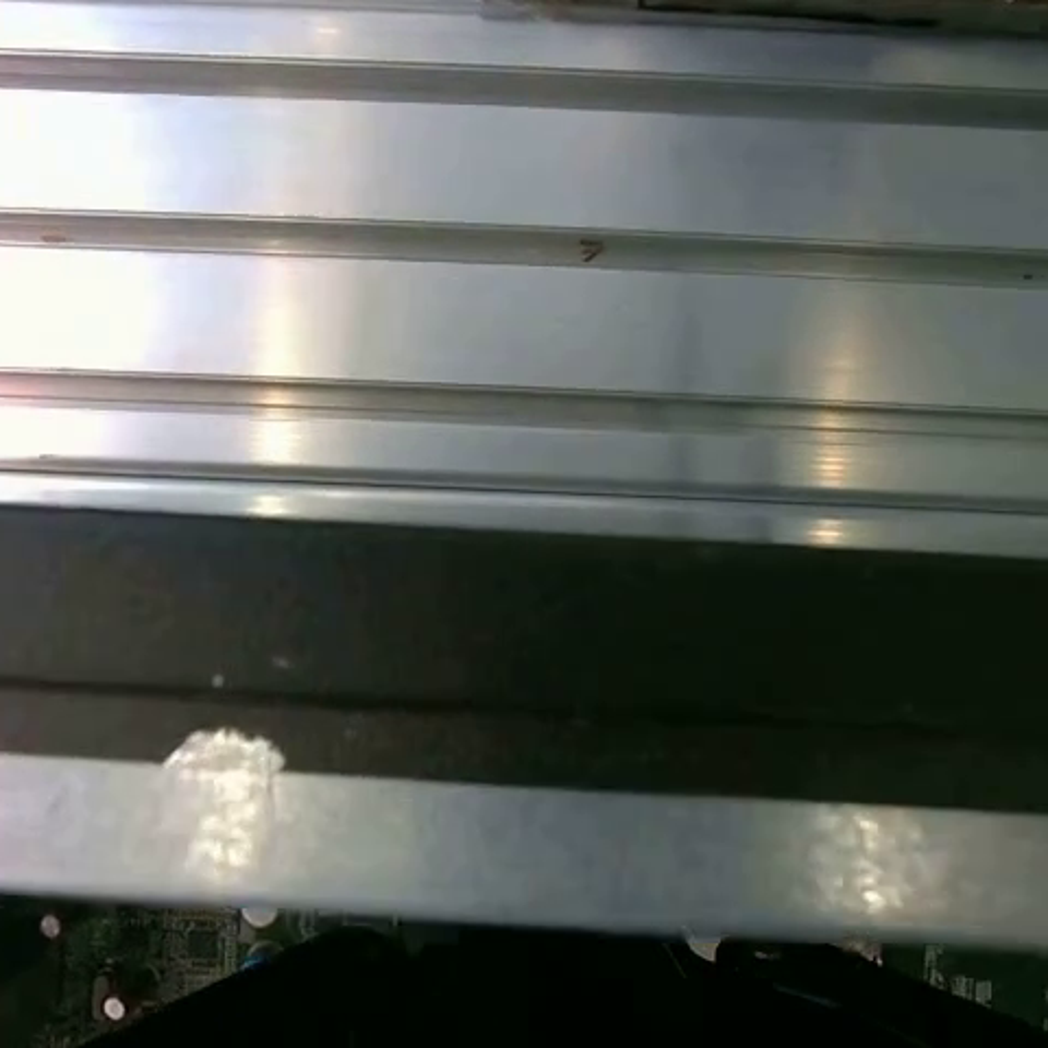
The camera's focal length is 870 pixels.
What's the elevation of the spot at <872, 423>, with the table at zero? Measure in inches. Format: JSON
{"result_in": 0.0}

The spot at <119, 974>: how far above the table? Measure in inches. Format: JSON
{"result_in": 1.3}

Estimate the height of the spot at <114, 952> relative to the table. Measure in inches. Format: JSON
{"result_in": 1.3}

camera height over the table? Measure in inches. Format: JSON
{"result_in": 8.7}

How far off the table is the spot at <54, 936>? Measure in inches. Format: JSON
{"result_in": 1.6}

